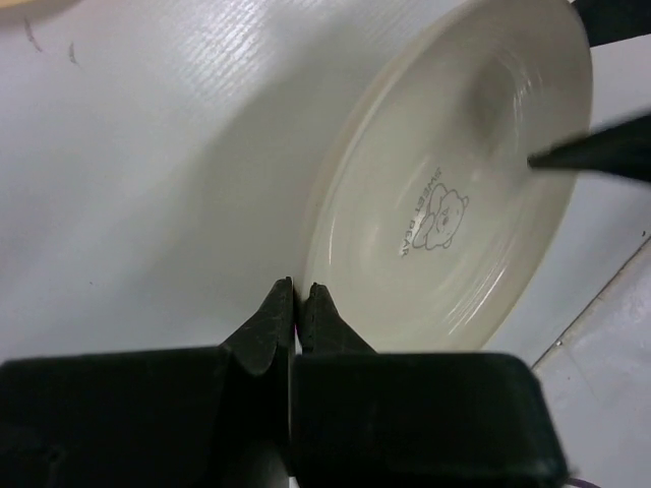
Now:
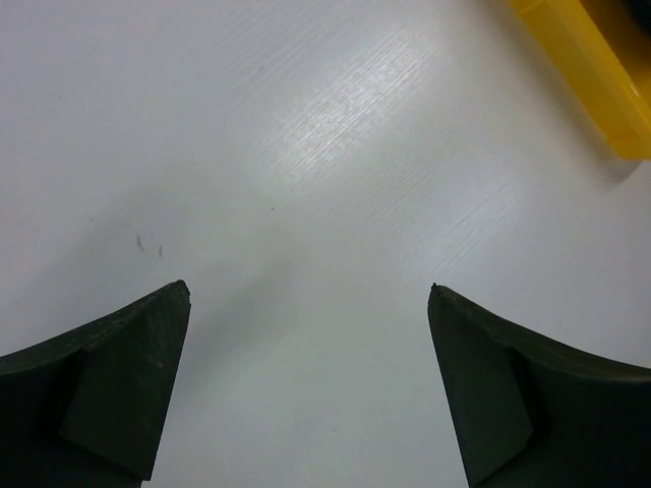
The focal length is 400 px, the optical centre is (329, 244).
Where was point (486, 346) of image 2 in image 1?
on the gripper
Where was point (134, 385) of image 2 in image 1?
on the gripper
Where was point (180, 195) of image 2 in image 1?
out of view
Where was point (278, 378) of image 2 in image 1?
[266, 252]
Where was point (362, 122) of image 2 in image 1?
out of view
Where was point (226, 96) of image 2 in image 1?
out of view
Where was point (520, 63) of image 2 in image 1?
out of view
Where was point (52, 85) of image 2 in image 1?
out of view
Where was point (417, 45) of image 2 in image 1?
out of view
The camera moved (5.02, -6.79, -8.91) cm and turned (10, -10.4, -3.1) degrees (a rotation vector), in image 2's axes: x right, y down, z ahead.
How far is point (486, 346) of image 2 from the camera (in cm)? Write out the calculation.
Same point in image 1: it moves with the camera, so can't triangulate
Depth ≈ 9.6 cm
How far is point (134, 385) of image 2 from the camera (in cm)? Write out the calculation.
Same point in image 1: it moves with the camera, so can't triangulate
Depth ≈ 10.4 cm
